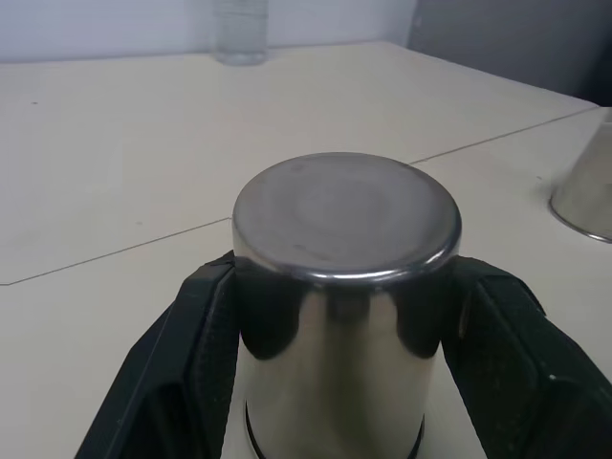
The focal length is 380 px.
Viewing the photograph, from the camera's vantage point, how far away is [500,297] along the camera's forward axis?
69mm

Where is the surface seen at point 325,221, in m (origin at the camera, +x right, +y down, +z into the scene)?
(0.004, -0.002, 0.079)

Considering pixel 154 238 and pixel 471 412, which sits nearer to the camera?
pixel 471 412

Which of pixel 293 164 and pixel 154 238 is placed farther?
pixel 154 238

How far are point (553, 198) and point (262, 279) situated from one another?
25.4cm

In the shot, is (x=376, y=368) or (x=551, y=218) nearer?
(x=376, y=368)

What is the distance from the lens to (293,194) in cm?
8.7

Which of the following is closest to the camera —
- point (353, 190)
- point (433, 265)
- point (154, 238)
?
point (433, 265)

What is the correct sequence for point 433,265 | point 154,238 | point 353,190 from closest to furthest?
point 433,265 → point 353,190 → point 154,238

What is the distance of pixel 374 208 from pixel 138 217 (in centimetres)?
16.8

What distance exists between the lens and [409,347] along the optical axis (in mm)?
76

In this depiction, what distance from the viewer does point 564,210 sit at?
0.238 meters

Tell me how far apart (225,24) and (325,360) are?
0.513 meters

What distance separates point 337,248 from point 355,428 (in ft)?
0.146

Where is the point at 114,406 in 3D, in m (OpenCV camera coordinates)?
(-0.030, 0.028, 0.059)

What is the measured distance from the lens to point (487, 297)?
0.071 meters

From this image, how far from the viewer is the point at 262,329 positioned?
0.078 m

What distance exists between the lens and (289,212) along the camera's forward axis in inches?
3.20

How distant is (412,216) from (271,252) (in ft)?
0.101

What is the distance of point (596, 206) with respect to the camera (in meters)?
0.221

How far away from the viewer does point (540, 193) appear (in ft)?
0.881

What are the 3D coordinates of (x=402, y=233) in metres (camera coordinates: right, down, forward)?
(0.019, 0.001, 0.074)
